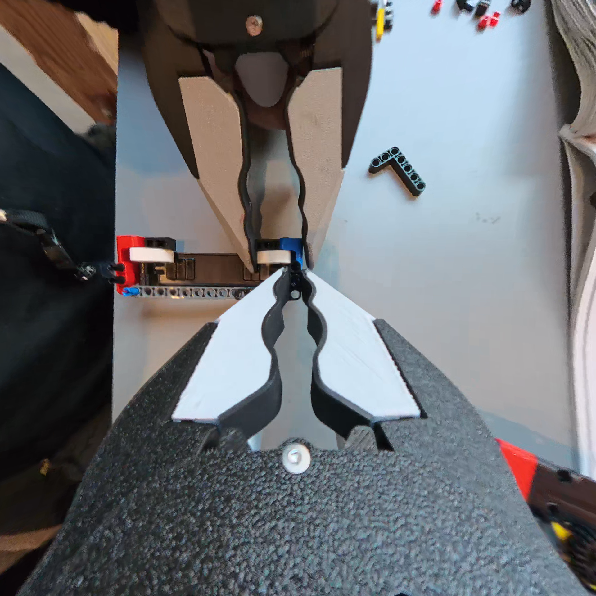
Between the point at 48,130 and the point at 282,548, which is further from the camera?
the point at 48,130

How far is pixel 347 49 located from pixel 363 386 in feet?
0.438

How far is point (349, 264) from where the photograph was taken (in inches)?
7.11

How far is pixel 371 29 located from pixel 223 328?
0.134 metres

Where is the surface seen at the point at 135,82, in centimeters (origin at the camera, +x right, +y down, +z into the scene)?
(-13.4, -17.8, 20.7)

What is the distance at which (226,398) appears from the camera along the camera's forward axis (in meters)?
0.068

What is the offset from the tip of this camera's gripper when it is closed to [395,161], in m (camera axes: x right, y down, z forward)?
(0.070, -0.084, 0.027)

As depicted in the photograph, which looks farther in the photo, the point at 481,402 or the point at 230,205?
the point at 481,402

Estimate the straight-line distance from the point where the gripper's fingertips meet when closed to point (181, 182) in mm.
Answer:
125

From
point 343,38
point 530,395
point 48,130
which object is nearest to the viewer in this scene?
point 343,38

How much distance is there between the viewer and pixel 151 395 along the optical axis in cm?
6.8

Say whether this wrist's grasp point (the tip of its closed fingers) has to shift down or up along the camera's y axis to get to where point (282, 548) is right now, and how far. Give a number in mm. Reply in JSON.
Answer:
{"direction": "down", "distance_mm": 54}

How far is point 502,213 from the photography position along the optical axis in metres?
0.179

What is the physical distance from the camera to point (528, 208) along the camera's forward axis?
178 millimetres

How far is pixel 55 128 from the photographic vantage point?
20.0 centimetres

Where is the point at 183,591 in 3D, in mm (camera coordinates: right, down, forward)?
(-17, 43, 36)

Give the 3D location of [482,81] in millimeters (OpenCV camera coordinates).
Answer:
(142, -166, 192)

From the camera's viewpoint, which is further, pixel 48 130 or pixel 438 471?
pixel 48 130

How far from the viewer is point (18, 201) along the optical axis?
0.159 m

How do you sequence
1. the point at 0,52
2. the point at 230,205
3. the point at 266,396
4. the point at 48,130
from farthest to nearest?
1. the point at 0,52
2. the point at 48,130
3. the point at 230,205
4. the point at 266,396

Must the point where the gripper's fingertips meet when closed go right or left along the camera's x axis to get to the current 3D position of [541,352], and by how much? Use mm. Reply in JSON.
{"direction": "right", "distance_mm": 162}

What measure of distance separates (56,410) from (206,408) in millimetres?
222

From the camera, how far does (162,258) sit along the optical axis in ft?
0.538

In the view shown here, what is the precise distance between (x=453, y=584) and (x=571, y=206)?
236 millimetres

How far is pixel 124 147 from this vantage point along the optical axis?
0.200 m

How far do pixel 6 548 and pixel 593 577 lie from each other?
0.940 meters

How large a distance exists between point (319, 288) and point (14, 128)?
0.235 meters
